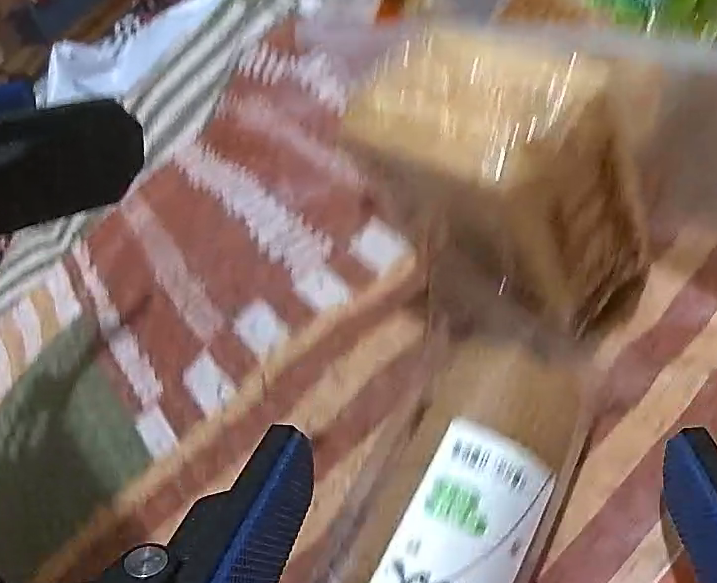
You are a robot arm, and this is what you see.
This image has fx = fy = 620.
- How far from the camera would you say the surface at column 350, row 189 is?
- Close to 22.1 centimetres.
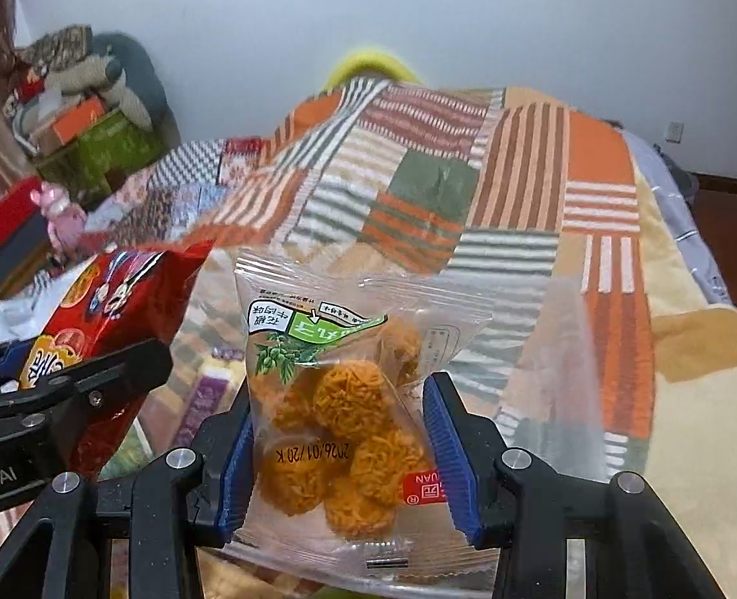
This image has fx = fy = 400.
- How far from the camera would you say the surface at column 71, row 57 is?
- Close to 111.4 centimetres.
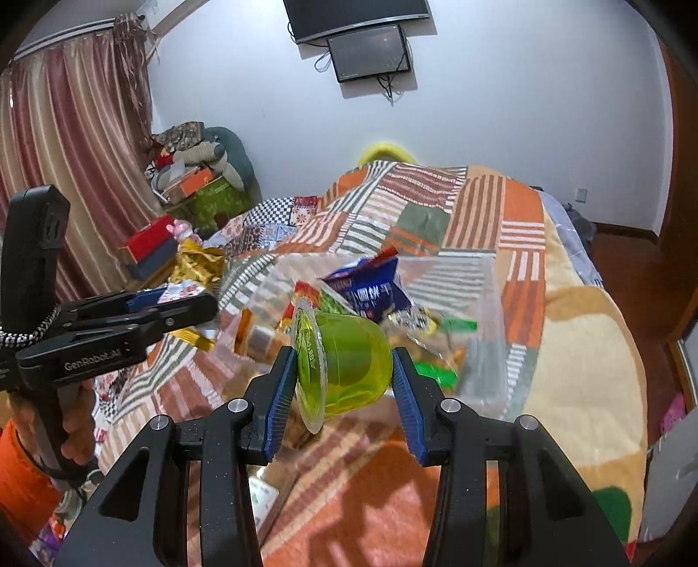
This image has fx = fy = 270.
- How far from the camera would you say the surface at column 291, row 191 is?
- Close to 170.0 centimetres.
